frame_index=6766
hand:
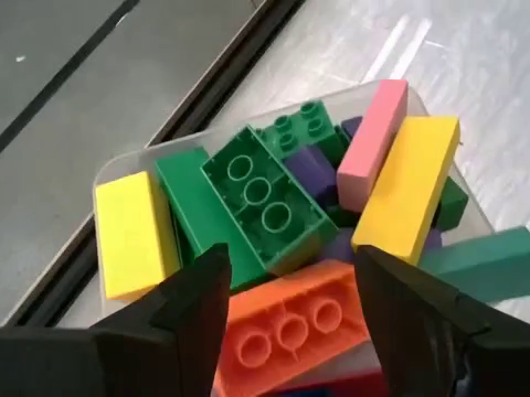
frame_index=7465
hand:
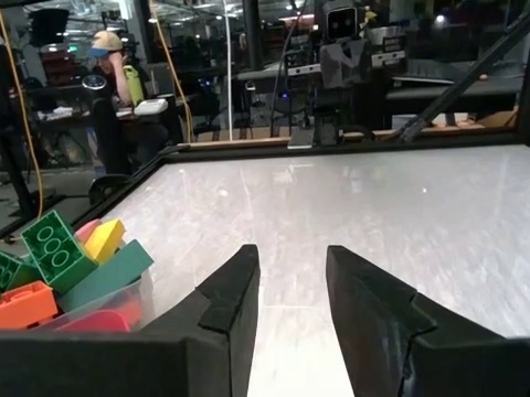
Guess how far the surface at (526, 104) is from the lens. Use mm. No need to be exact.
655
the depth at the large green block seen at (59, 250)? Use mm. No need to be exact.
269
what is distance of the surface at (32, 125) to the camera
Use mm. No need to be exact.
2294
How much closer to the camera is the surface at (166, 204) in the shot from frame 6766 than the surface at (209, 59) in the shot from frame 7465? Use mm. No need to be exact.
2689
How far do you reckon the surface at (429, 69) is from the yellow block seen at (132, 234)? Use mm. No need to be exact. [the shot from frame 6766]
250
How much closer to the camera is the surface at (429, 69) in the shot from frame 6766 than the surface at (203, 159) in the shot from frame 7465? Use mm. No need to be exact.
489
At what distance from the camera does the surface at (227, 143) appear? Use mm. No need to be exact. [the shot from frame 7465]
810
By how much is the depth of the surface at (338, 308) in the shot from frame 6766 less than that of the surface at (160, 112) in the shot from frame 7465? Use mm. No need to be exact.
1920
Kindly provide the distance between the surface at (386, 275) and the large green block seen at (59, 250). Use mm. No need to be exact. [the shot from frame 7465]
265
